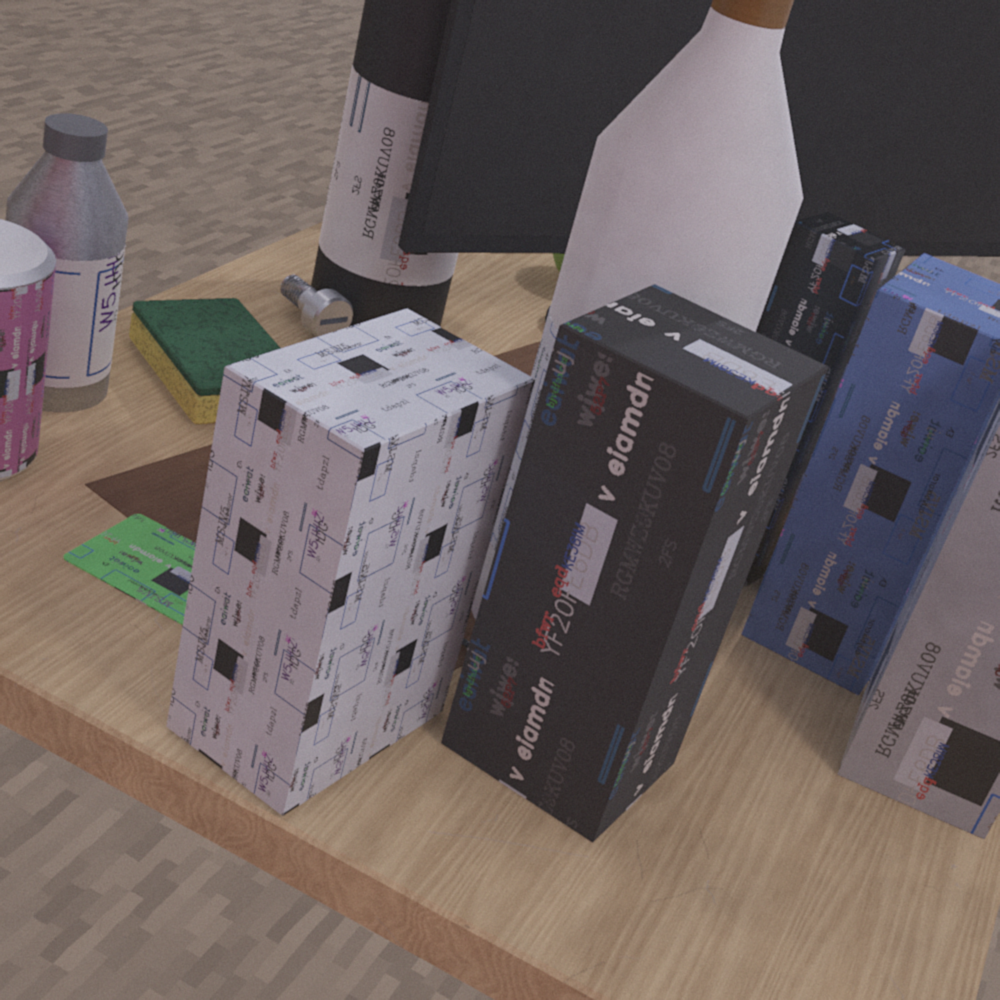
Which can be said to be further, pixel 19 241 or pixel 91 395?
pixel 91 395

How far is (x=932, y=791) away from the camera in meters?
0.674

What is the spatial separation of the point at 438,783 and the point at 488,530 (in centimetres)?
10.7

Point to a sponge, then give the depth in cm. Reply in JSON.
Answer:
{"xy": [196, 346], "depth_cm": 83.8}

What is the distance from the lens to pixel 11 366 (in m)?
0.692

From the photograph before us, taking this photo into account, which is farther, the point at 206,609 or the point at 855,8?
the point at 855,8

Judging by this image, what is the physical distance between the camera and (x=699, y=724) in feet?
2.286

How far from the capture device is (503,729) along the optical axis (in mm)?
619

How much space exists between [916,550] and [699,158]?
22.7 centimetres

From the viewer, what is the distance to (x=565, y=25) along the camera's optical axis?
824 millimetres

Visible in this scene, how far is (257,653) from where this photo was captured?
1.844 feet

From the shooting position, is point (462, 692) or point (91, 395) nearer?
point (462, 692)

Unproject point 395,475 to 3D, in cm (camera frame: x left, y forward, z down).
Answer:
(3.6, 52.4, -0.8)

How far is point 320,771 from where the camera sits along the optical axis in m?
0.590

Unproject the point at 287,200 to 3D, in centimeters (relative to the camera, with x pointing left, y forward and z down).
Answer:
(51.3, 366.9, -72.3)

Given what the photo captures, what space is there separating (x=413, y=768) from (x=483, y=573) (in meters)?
0.122

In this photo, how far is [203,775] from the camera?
593 millimetres

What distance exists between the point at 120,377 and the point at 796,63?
1.453 feet
